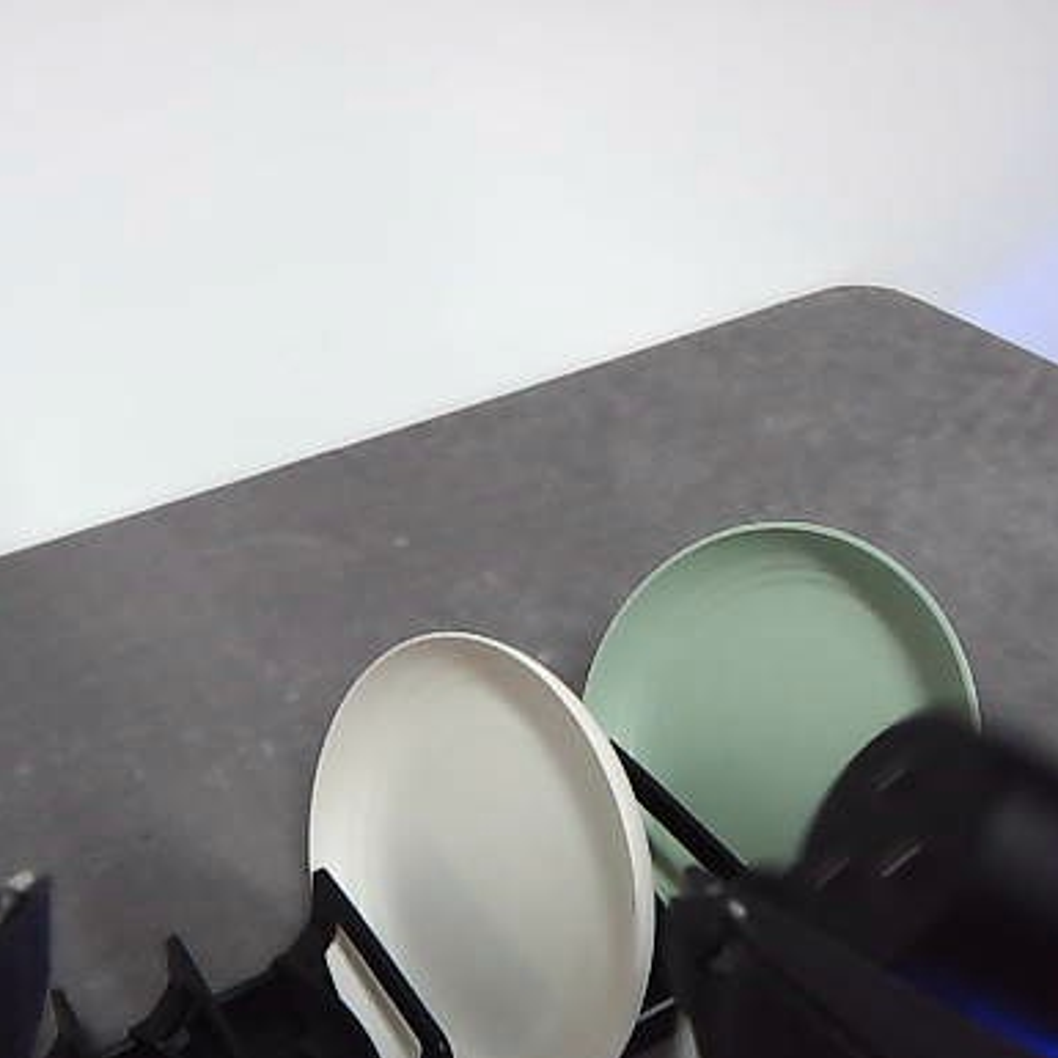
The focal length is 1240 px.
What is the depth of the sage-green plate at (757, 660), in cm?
58.8
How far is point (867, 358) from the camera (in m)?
1.047
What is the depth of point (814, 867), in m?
0.244
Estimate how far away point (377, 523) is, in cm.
88.8
